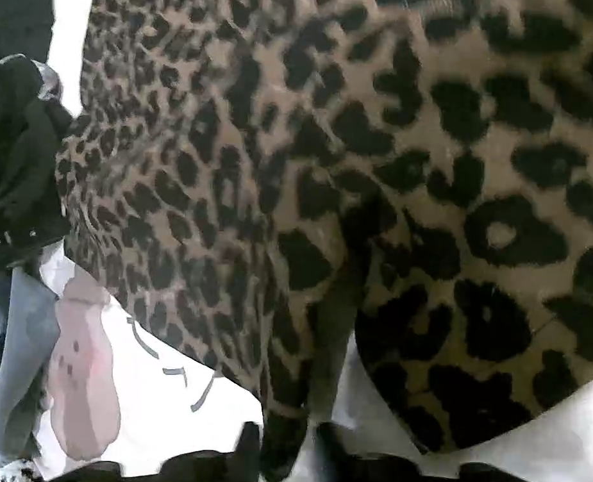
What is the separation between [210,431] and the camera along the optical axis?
0.771 feet

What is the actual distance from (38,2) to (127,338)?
432mm

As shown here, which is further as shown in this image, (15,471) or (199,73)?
(15,471)

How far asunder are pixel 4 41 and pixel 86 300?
0.392m

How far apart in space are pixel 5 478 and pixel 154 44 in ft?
1.696

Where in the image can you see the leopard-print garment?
(359, 111)

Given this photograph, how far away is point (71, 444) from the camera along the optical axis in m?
0.397

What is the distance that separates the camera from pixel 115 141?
1.009 ft

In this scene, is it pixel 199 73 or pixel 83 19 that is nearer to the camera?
pixel 199 73

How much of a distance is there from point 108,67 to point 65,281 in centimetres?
21.6

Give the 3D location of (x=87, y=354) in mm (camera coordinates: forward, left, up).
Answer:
(368, 174, -88)

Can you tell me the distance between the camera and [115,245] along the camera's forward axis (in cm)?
25.9

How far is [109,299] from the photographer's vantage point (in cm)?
34.0

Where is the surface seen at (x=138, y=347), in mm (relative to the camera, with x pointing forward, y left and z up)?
(295, 102, -66)

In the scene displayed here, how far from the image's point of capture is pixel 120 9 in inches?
12.29

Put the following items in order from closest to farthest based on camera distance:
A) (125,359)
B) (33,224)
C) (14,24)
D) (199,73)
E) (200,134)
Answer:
(200,134), (199,73), (125,359), (33,224), (14,24)

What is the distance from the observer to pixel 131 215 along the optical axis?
0.237 m

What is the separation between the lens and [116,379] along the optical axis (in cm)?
32.1
